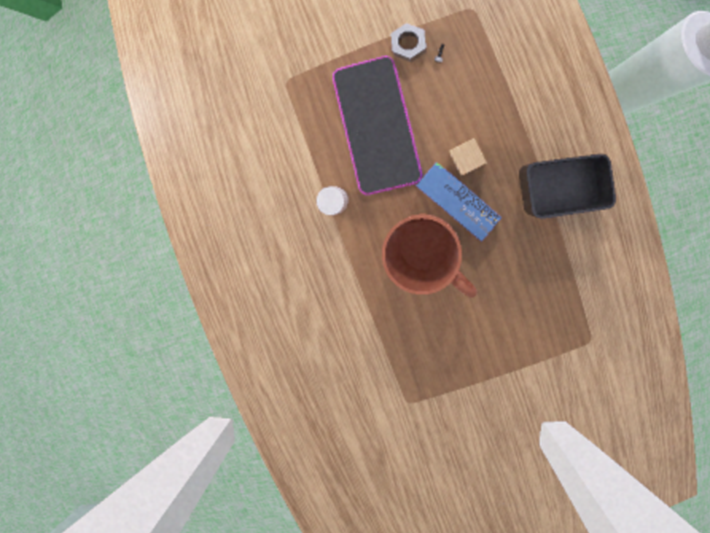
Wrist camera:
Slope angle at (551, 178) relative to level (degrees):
0°
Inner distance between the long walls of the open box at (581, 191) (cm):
6 cm
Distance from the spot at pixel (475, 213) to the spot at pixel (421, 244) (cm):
8 cm
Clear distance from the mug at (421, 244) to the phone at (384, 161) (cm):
4 cm
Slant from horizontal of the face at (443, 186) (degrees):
0°
